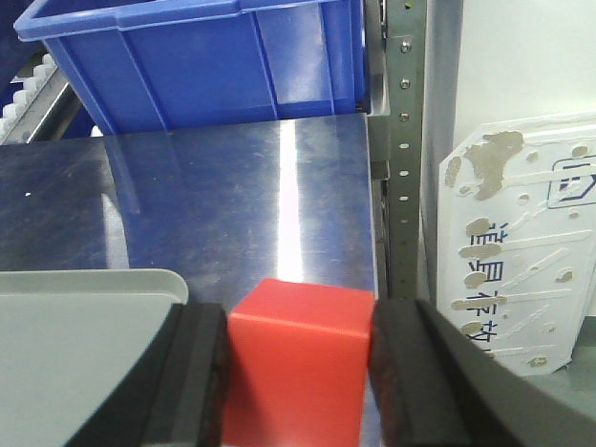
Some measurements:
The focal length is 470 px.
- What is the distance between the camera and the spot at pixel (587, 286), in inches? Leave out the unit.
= 35.6
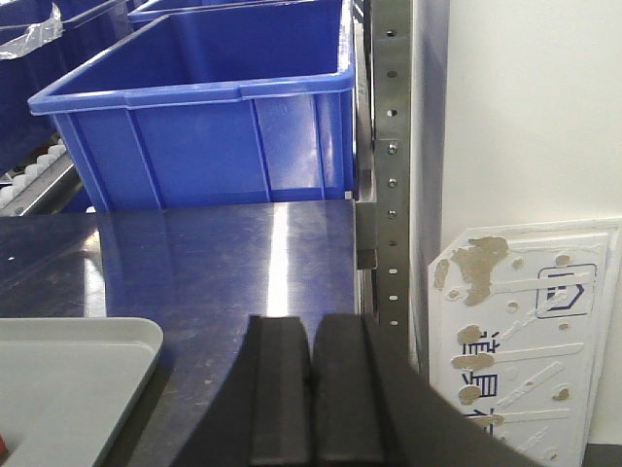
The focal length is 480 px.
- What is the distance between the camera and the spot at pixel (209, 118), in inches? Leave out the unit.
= 20.3
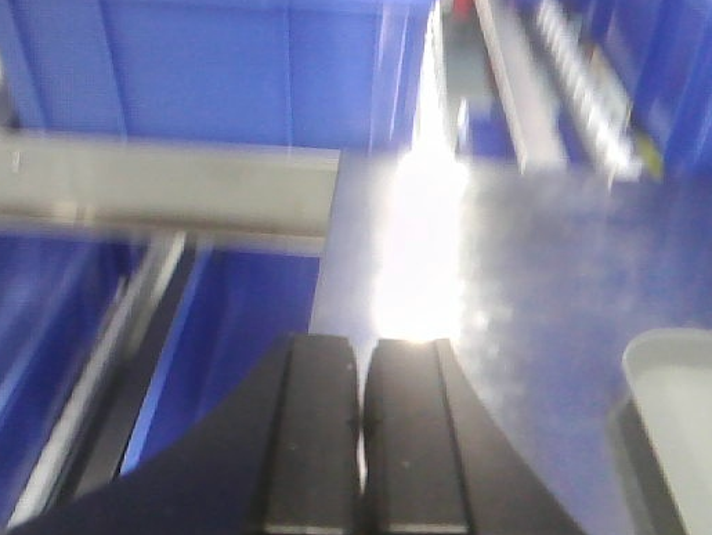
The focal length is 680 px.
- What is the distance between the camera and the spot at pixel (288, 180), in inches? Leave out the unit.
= 22.6
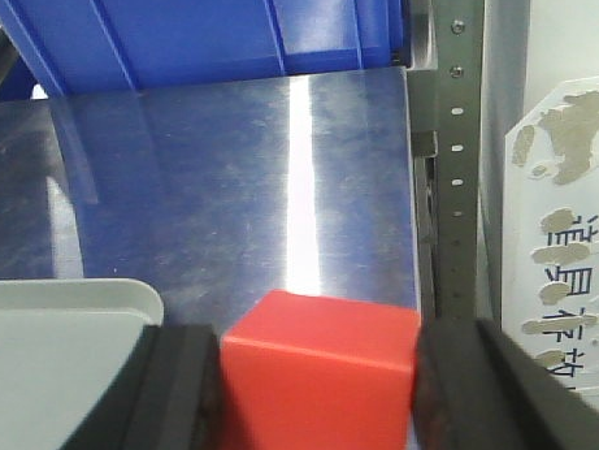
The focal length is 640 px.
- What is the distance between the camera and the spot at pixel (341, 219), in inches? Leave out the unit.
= 15.2
